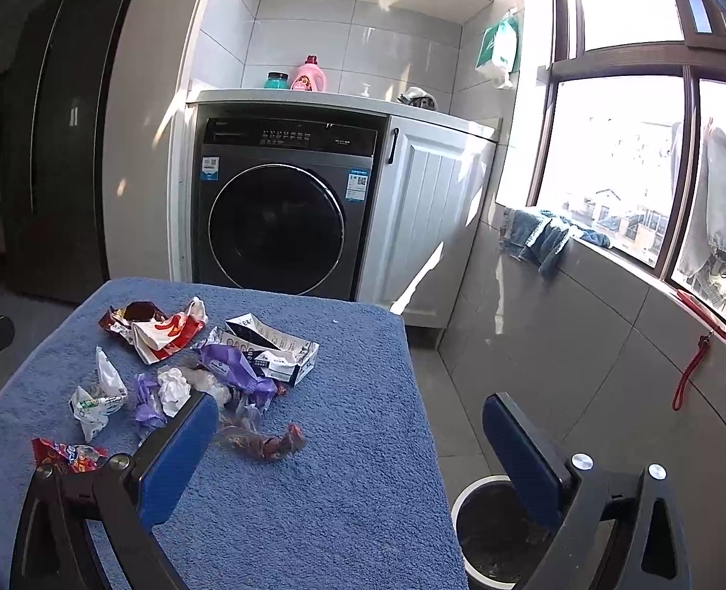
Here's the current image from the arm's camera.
Q: Looking at this photo, is the spot at (525,200) or the spot at (436,77) farther from where the picture was taken?
A: The spot at (436,77)
Q: Give the 3D distance separating the spot at (417,64) and the spot at (436,77). Use centimeters.
A: 12.1 cm
Q: Is the spot at (293,503) or the spot at (176,380) the nearer one?
A: The spot at (293,503)
Q: Which object has the greater depth, the spot at (417,64) or the spot at (127,356)?
A: The spot at (417,64)
